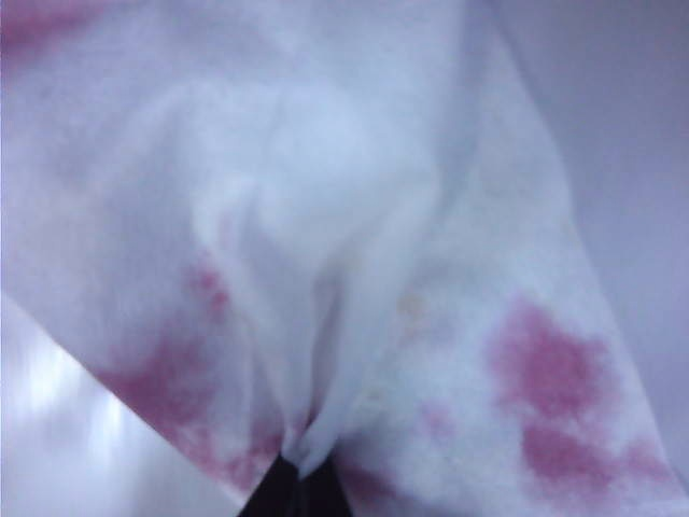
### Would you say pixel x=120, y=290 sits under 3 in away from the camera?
no

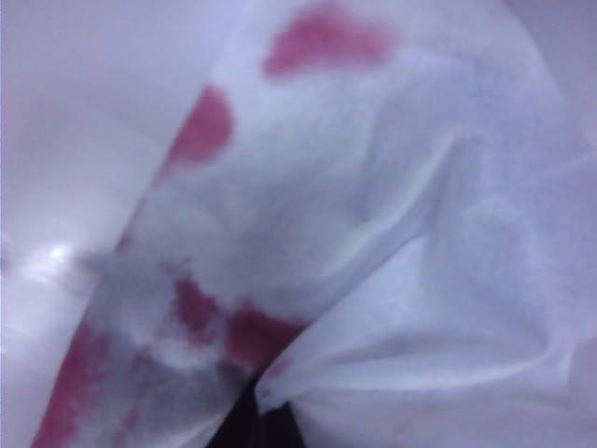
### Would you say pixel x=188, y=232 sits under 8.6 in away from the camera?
yes

